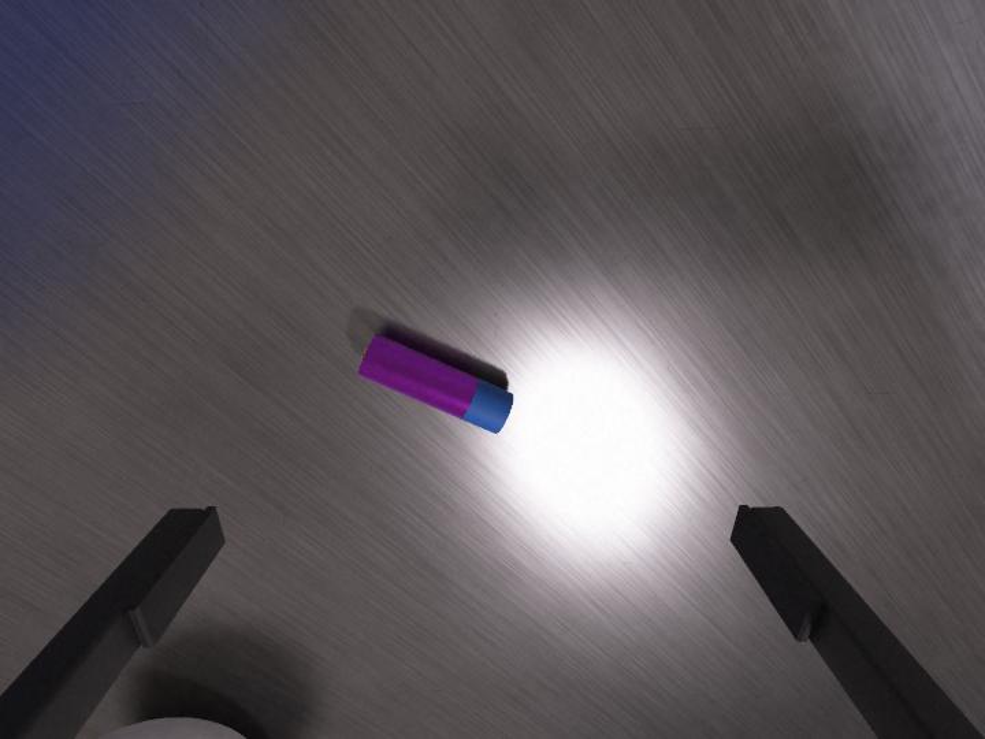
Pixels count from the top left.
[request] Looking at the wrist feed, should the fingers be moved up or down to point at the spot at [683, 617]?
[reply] Down, as the camera sees it.
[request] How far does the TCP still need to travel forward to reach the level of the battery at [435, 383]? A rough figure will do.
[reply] 0.11 meters or so.
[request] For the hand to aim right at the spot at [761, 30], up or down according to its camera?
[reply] In the picture, up.
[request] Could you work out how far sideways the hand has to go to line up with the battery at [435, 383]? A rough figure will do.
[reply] Approximately 0.02 meters to the left.
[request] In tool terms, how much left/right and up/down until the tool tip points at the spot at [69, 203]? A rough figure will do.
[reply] 0.17 meters to the left and 0.06 meters up, roughly.
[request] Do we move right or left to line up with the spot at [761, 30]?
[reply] Going by the photo, right.
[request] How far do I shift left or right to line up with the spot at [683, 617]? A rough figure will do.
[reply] It comes to 0.12 meters to the right.
